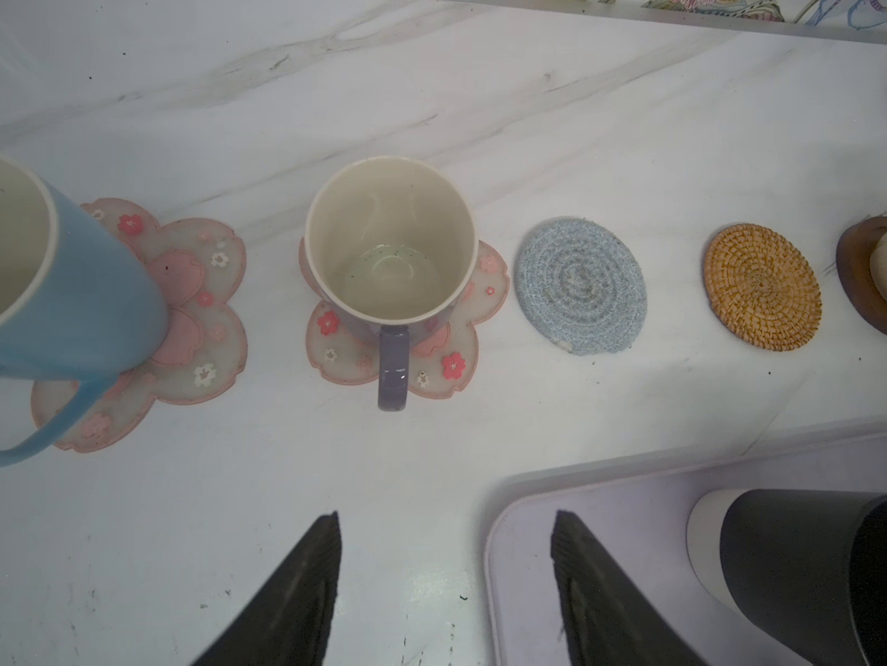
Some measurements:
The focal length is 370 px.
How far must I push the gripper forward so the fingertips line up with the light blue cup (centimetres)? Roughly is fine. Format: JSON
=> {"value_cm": 7}
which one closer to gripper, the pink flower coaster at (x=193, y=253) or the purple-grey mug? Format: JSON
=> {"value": "purple-grey mug"}
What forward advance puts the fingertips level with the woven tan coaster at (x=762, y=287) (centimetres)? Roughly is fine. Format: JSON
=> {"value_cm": 23}
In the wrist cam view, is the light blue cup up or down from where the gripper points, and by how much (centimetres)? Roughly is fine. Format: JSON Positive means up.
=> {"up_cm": 3}
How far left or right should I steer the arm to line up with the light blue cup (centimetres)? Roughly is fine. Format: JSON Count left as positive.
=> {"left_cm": 16}
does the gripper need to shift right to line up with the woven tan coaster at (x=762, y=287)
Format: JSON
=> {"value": true}
